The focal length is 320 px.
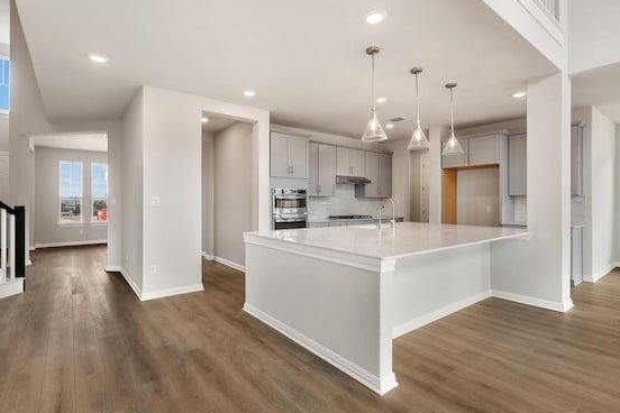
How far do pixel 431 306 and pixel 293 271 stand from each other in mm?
1509

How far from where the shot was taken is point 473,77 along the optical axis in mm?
3727

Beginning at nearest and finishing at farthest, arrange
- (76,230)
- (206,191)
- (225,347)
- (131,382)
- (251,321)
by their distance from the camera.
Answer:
(131,382) → (225,347) → (251,321) → (206,191) → (76,230)

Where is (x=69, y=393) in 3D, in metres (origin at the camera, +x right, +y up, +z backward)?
(-1.52, -1.18, -2.00)

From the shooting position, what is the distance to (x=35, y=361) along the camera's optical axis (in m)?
2.38

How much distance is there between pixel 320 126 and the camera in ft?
20.2

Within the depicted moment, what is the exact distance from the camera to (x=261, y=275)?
3279mm

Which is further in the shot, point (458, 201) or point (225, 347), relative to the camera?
point (458, 201)

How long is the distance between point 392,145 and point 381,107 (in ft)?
9.09

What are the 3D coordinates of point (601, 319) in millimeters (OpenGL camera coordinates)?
(2924, -1134, -3435)

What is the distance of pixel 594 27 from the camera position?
3521 mm

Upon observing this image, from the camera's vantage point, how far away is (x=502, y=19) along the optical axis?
97.1 inches

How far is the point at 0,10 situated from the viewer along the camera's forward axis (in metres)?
5.21

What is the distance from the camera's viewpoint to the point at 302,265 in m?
2.74

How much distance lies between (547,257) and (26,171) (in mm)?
8468

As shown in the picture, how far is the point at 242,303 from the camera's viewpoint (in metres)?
3.78

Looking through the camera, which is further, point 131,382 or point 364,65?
point 364,65

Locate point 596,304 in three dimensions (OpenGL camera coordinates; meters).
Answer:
(3.27, -1.12, -3.90)

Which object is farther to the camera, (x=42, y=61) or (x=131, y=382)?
(x=42, y=61)

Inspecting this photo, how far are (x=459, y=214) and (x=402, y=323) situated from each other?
4.36m

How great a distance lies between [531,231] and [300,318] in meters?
2.87

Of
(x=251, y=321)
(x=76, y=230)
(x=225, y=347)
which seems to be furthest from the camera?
(x=76, y=230)

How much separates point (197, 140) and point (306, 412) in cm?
343
